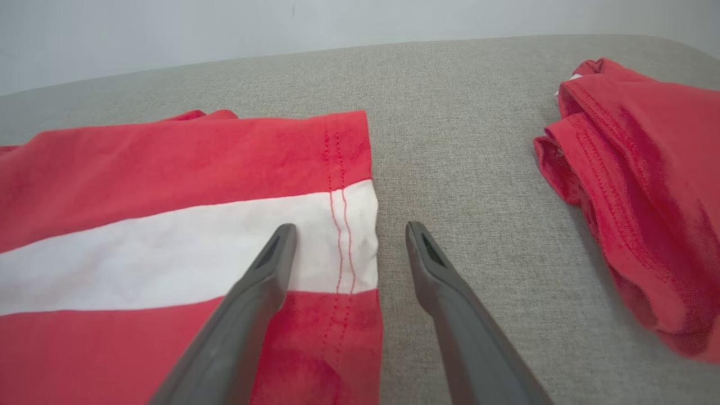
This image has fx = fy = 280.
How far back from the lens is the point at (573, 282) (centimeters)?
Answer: 12.8
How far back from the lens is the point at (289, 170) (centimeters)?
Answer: 11.8
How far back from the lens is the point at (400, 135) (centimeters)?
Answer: 19.3
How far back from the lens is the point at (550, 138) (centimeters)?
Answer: 15.7
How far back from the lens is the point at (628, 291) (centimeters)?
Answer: 11.3
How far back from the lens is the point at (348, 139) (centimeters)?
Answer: 12.0
